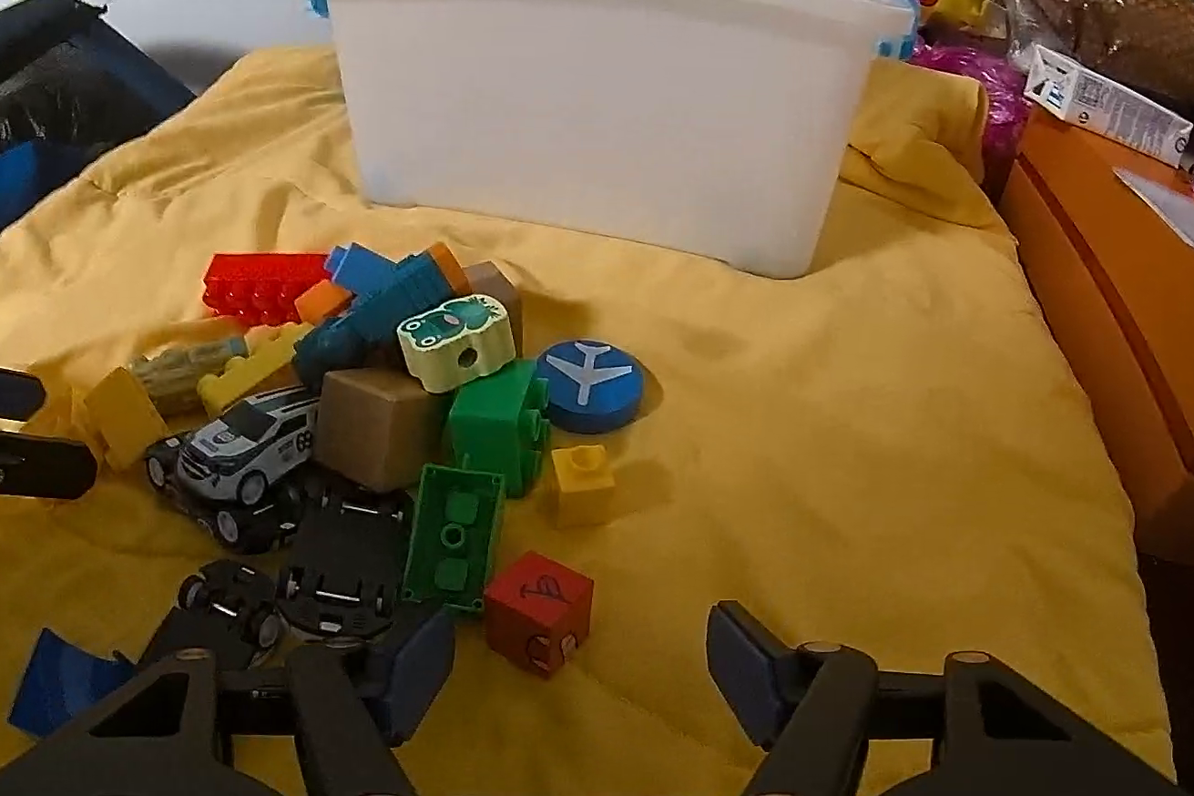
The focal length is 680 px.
Query: If you index the photo as a matrix with rows counted from the top, does the blue airplane disc sit in an earlier row than the red cube at (540,611)?
Result: Yes
Query: If this photo were printed on thin paper and viewed from the back against a light, which side would the orange box at (1156,352) be on, right or left?
Result: Left
